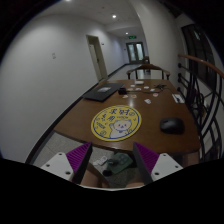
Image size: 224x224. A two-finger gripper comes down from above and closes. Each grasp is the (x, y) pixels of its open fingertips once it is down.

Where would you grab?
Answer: [[164, 118], [167, 134]]

